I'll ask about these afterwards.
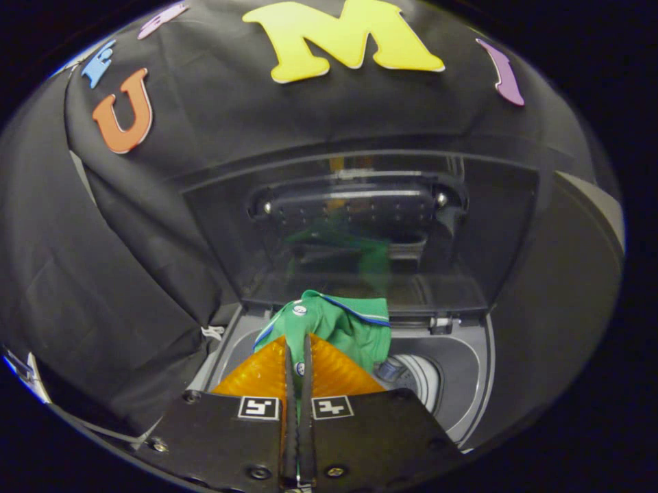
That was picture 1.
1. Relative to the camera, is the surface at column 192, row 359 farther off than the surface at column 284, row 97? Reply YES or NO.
YES
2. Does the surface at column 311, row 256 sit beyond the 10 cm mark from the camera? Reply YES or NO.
YES
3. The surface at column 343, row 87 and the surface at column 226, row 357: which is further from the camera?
the surface at column 343, row 87
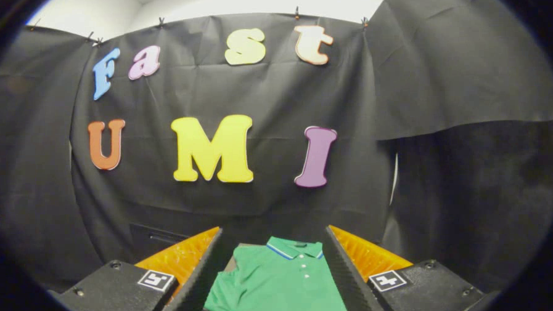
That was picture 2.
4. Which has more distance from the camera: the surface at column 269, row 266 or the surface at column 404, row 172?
the surface at column 404, row 172
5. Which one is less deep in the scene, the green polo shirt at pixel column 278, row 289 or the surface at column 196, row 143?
the green polo shirt at pixel column 278, row 289
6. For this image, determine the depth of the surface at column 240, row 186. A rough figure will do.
81 cm
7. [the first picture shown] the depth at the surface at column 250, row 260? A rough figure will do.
25 cm
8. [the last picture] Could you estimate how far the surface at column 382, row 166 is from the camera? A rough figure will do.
77 cm
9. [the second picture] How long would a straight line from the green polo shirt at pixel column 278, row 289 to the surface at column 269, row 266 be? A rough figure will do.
9 cm
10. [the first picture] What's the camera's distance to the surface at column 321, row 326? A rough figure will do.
15 cm
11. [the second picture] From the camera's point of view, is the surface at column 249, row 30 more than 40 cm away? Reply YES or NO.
YES
